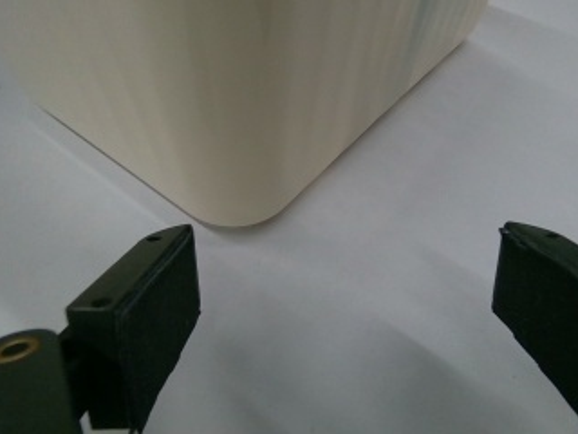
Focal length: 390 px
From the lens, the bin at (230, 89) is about 3.4in away.
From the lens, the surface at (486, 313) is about 5.1in away.
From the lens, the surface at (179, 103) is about 3.6in away.
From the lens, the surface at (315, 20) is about 3.4in away.
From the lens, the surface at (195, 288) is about 3.7in away.
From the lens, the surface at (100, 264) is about 5.1in away.
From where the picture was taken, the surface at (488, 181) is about 6.6in away.
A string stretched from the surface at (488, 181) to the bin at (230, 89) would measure 5.1in.
